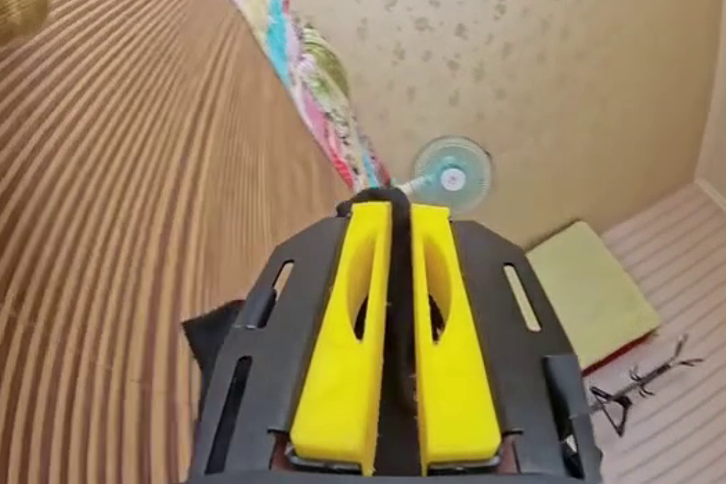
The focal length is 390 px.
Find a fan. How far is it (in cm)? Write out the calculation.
Position in the image: (450, 170)
Edges: (417, 155), (486, 197)
Apparent size = √((486 − 417)² + (197 − 155)²) = 81 px
True size ≈ 47.5 cm
Distance from the camera = focal length × true size / apparent size = 390 × 47.5 / 81 = 228.7 cm
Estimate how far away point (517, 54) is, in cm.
229.8
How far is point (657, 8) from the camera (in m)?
2.292
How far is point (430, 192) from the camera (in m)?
2.379
